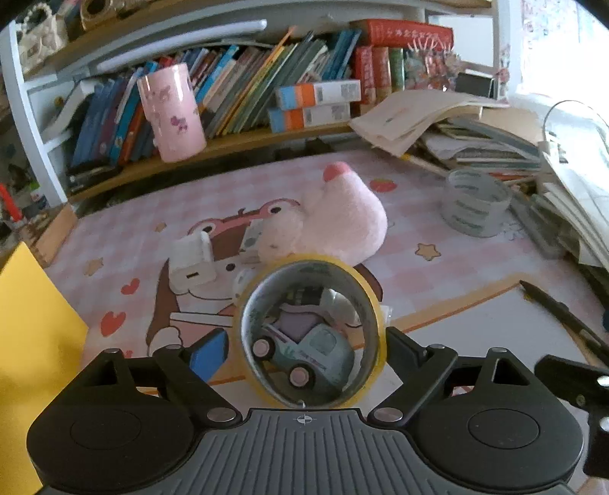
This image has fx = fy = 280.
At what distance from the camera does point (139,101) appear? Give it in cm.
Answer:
40.4 cm.
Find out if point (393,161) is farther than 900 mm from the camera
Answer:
Nope.
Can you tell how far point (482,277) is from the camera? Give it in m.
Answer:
0.229 m.
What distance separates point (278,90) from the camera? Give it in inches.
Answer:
16.4 in.
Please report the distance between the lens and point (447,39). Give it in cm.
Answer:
42.3 cm.
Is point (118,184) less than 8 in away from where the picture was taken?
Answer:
Nope.
